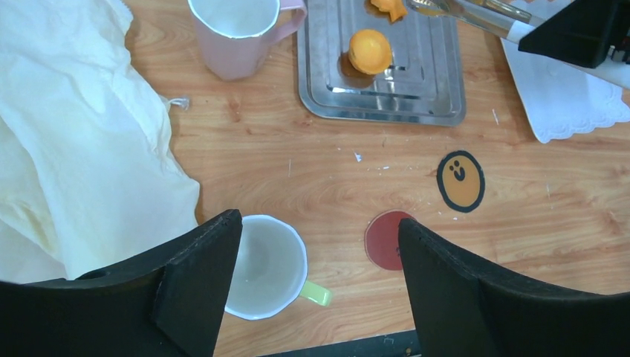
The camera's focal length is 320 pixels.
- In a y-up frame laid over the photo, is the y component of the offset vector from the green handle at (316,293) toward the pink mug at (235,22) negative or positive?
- positive
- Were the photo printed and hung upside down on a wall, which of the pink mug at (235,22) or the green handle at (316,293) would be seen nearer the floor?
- the pink mug
